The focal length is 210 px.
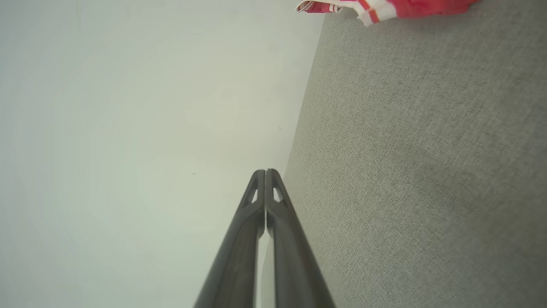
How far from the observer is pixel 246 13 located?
414 millimetres

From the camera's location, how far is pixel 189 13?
0.388 m

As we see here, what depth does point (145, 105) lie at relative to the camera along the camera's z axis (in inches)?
16.48
